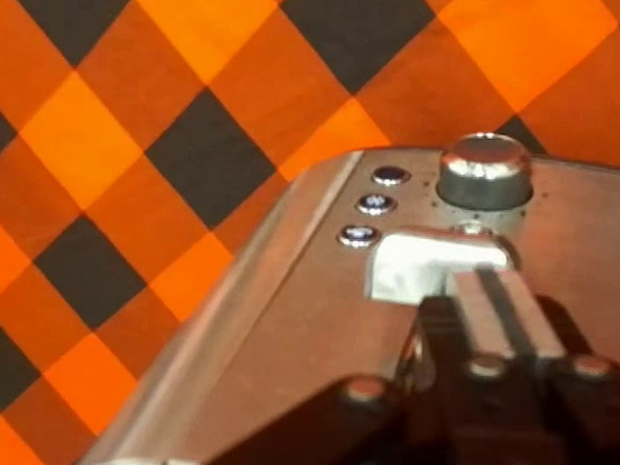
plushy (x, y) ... Not visible.
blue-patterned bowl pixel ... Not found.
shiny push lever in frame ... Yes.
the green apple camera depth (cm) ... No green apple visible.
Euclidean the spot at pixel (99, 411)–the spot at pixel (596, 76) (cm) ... 26.0
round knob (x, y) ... (485, 173)
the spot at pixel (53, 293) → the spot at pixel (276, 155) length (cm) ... 13.1
